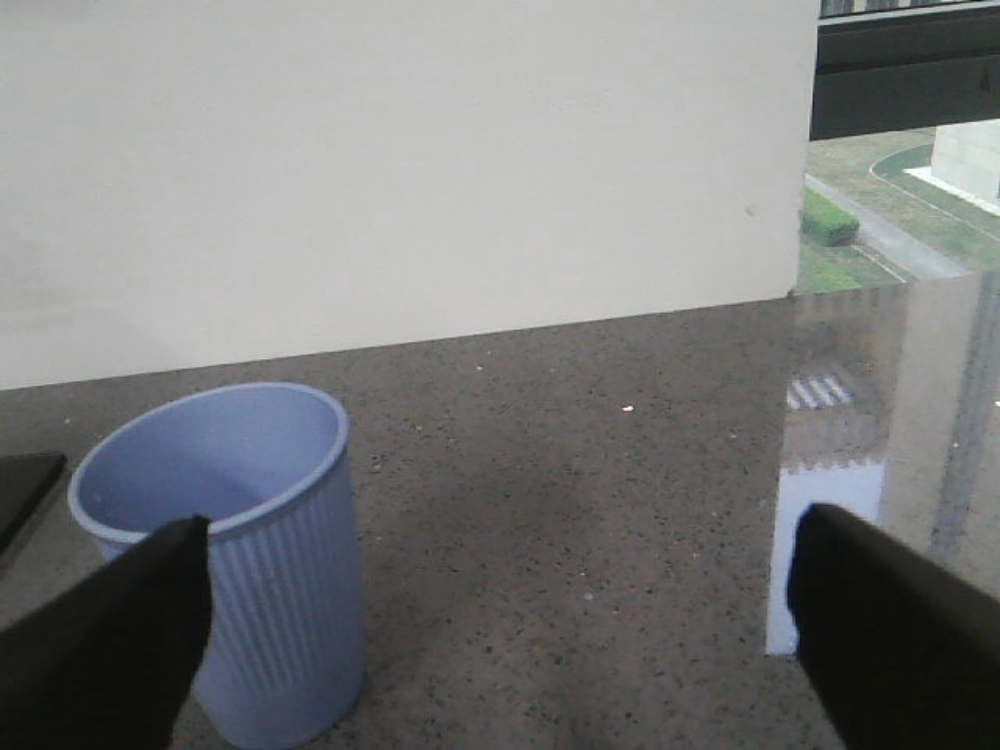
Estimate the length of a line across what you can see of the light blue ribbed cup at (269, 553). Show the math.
True span ≈ 12.2 cm
Endpoints: (168, 403), (360, 688)
Span in the image = sqrt((360 - 168)^2 + (688 - 403)^2) = 344 px
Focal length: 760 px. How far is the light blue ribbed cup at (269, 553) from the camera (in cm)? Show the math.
Distance from the camera = focal length * true span / span in the image = 760 * 12.2 / 344 = 27.0 cm
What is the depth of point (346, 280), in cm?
51.8
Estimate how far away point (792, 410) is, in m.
0.423
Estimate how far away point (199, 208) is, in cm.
48.6
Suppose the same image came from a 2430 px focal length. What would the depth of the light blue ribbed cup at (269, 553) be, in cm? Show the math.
Distance from the camera = focal length * true span / span in the image = 2430 * 12.2 / 344 = 86.2 cm
